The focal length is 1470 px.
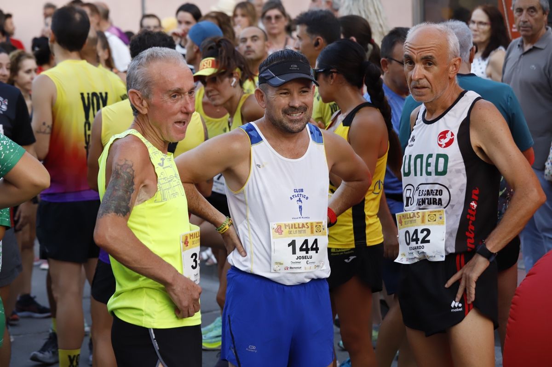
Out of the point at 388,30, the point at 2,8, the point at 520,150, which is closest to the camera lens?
the point at 520,150

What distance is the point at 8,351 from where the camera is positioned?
853 cm

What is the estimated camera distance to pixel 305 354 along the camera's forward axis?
6586mm

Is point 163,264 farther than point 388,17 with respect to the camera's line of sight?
No

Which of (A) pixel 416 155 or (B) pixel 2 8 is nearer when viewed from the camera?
(A) pixel 416 155

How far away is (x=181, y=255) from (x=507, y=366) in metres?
1.36

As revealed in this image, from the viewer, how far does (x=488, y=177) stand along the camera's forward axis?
6.71 m

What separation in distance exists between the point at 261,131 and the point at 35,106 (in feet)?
13.2

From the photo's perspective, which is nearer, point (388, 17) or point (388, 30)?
point (388, 30)

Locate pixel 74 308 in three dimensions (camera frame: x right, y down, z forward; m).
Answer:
(-1.36, 0.85, 9.91)

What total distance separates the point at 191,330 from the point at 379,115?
3.07 m

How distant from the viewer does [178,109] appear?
19.7ft

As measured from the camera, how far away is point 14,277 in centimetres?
923

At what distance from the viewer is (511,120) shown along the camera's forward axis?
8203 millimetres

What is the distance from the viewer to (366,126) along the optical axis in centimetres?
850

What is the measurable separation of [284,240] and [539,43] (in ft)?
20.4

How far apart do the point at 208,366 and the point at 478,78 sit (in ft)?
10.7

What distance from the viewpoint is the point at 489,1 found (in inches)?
682

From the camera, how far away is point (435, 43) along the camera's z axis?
22.6 ft

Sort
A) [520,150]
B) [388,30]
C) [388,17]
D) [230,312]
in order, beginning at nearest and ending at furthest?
[230,312] → [520,150] → [388,30] → [388,17]

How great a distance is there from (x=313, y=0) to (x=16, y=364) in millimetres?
10185

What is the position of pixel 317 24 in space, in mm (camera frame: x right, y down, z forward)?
(342, -1309, 12070)

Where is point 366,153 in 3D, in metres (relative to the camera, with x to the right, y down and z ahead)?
(0.52, -0.17, 8.48)
